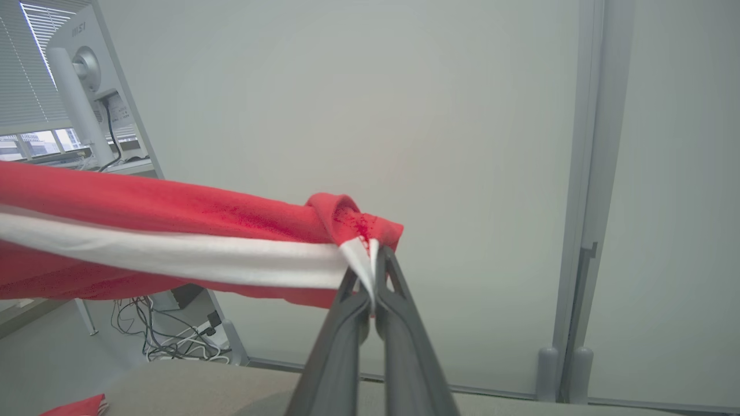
Input: Is point <533, 323> more distant from the camera than 0.3 meters?
Output: yes
Input: Which of these two is further from the camera: point <477, 41>, point <76, 353>?
Output: point <76, 353>
Input: Point <626, 383> — depth? [m] Just the number.
Output: 0.538
Input: How far is point <569, 63> from me, looking through this camera? [m] Just the number.
Output: 0.366
Input: I'd like the distance from the camera to point <250, 93>. [m] Just the number.
Output: 0.505
Input: Distance from camera to point <662, 107>: does it exceed 0.1 meters?
Output: yes
